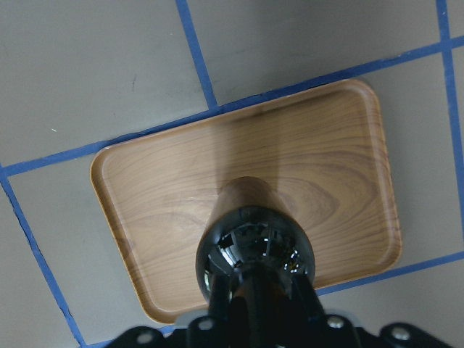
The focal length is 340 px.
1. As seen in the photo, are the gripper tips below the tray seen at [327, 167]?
yes
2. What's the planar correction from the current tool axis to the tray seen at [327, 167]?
right by 0.087 meters and up by 0.043 meters
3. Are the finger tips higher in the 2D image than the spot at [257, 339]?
yes
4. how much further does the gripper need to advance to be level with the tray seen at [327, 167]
about 0.212 meters
